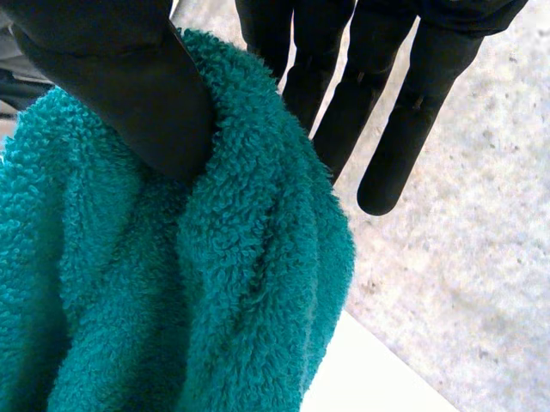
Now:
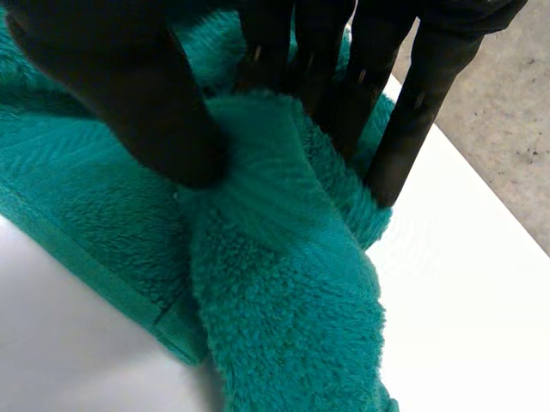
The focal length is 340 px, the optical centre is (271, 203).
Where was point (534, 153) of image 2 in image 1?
[373, 285]
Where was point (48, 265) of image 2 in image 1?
out of view
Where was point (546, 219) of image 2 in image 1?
[398, 337]
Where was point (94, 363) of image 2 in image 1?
out of view
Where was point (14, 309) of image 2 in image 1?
out of view
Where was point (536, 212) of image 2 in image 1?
[390, 332]
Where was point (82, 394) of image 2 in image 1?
out of view
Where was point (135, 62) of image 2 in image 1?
on the gripper
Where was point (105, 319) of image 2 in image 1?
out of view
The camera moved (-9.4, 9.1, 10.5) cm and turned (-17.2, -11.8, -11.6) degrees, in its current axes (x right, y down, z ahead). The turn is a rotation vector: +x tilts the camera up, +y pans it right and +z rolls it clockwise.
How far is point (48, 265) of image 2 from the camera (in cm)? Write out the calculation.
Match in image 1: out of view, so can't triangulate
Estimated depth ≈ 9.9 cm
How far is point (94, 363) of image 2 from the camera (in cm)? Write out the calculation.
Match in image 1: out of view, so can't triangulate
Estimated depth ≈ 9.3 cm
